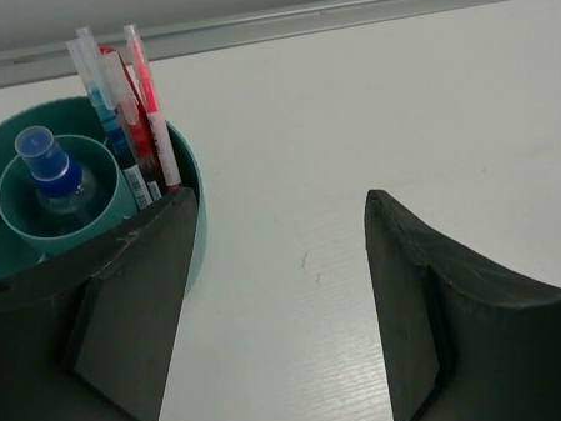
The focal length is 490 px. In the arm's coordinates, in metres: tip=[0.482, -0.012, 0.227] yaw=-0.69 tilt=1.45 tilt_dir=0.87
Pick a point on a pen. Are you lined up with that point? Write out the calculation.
Pen: at (159, 126)
Going straight down, the gripper lands at: (260, 343)
Gap right in the picture ≈ -0.069 m
Gap up in the picture ≈ 0.105 m
Picture right, in the arm's axes = (cos(yaw), sin(yaw)) = (cos(-0.69), sin(-0.69)) = (0.771, -0.637)
Picture up, in the arm's axes = (-sin(yaw), cos(yaw)) = (0.637, 0.771)
Move = gap right × picture right + gap up × picture up = -0.069 × (0.771, -0.637) + 0.105 × (0.637, 0.771) = (0.014, 0.125) m
Target = tip + move = (0.482, -0.012) + (0.014, 0.125) = (0.496, 0.113) m
Length of the move = √(0.014² + 0.125²) = 0.126 m
Lined up (within 0.02 m)? 0.126 ≥ 0.02, so no
